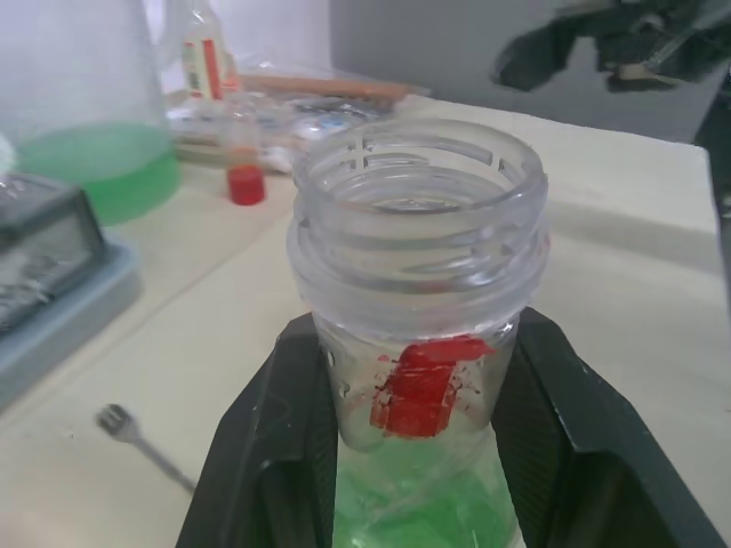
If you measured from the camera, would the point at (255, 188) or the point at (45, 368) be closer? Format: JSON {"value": "point at (45, 368)"}
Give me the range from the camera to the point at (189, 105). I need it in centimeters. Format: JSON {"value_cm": 57.0}
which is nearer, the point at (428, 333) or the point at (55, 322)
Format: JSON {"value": "point at (428, 333)"}
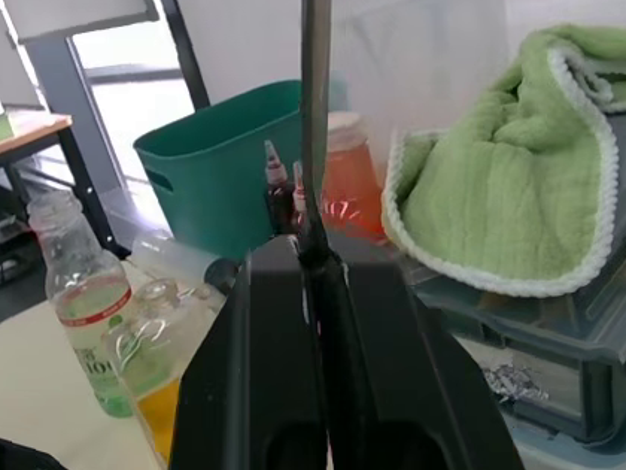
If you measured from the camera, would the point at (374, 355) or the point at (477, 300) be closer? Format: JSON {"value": "point at (374, 355)"}
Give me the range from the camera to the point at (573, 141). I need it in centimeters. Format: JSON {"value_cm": 38.3}
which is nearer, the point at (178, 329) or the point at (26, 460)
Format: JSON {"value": "point at (26, 460)"}
